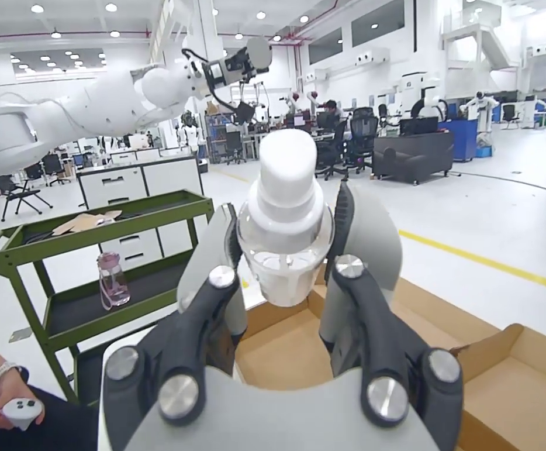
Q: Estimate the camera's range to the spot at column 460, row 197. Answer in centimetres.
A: 272.2 cm
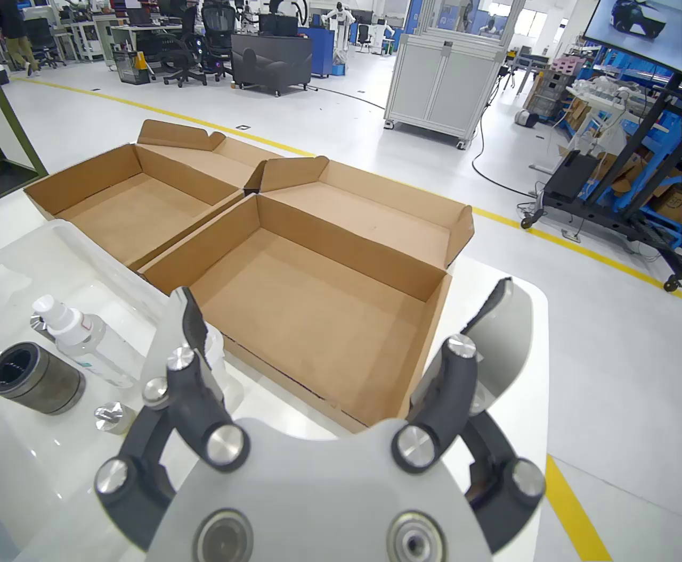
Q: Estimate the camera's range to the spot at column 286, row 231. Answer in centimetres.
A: 43.3 cm
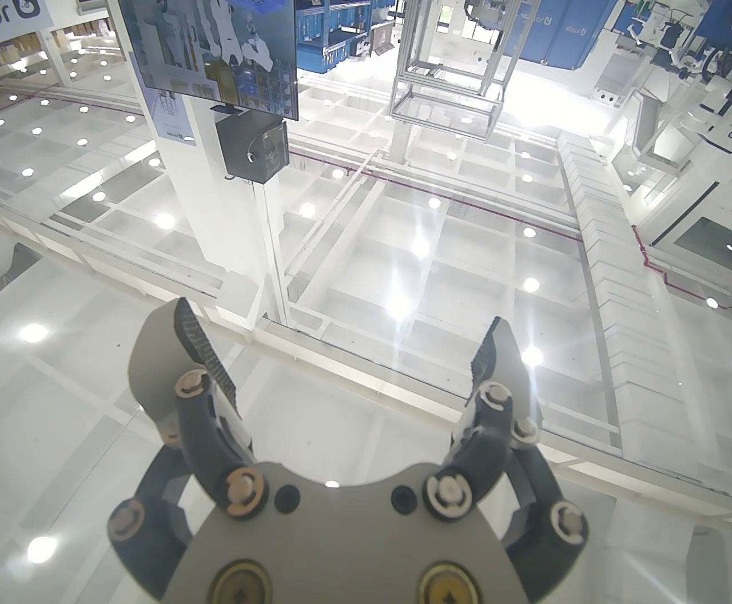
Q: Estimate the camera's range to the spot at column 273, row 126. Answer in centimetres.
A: 154.6 cm
